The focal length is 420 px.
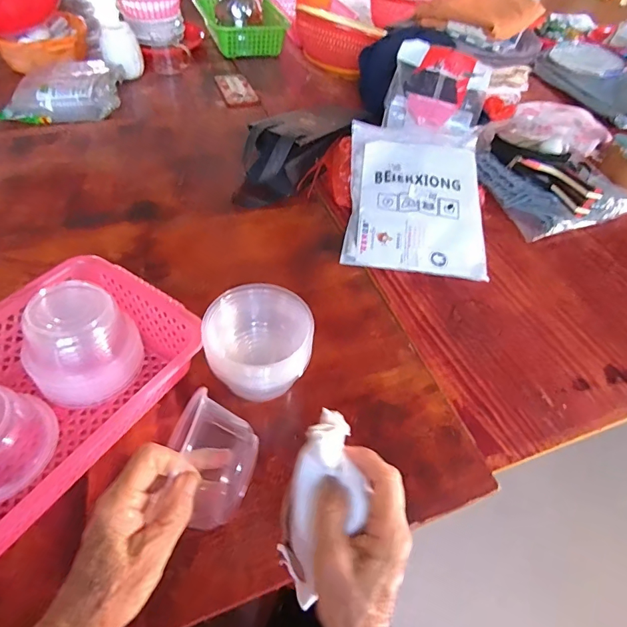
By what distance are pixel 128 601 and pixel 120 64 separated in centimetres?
105.6

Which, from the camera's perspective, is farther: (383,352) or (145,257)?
(145,257)

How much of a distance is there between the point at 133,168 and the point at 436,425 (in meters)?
0.692

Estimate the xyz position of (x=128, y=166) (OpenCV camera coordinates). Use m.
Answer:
(-0.346, -0.275, 0.796)

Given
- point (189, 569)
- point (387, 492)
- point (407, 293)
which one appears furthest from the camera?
point (407, 293)

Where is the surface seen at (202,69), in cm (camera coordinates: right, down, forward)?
(-28.4, -62.2, 108.1)

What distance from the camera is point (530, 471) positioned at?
180.7 cm

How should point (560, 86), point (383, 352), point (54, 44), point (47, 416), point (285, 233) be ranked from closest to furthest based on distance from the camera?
point (47, 416), point (383, 352), point (285, 233), point (54, 44), point (560, 86)

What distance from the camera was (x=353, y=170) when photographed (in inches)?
29.19

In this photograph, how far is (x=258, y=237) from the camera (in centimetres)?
68.7

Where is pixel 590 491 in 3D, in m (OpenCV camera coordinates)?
(1.046, 0.674, 1.605)

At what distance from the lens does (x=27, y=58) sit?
3.380 ft

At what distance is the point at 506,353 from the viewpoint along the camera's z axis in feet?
1.898

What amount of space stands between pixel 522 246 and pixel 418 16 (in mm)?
681

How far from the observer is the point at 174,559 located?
386 mm

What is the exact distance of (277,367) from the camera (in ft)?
1.481

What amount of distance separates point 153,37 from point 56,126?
0.380m

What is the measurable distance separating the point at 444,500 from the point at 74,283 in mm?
458

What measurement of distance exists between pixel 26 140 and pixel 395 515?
3.105 feet

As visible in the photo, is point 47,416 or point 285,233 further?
point 285,233

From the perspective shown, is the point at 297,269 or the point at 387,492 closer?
the point at 387,492

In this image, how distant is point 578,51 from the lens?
1211 millimetres

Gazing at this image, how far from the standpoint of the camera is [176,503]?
0.283m
